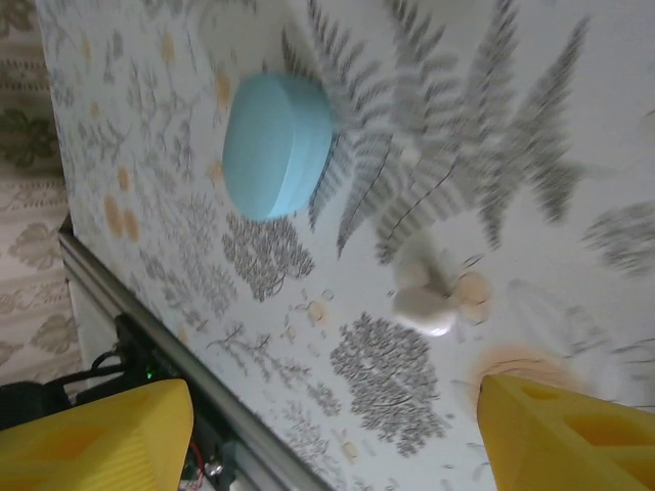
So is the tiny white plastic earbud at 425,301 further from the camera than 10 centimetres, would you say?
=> Yes.
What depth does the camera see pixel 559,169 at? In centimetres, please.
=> I'd estimate 10.6 centimetres.
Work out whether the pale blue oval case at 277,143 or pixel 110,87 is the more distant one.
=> The more distant is pixel 110,87.
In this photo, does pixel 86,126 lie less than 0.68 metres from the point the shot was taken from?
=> Yes.
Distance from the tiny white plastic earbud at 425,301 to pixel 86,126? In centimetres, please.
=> About 35.8 centimetres, straight-line.
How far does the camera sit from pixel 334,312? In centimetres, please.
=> The depth is 18.2 centimetres.
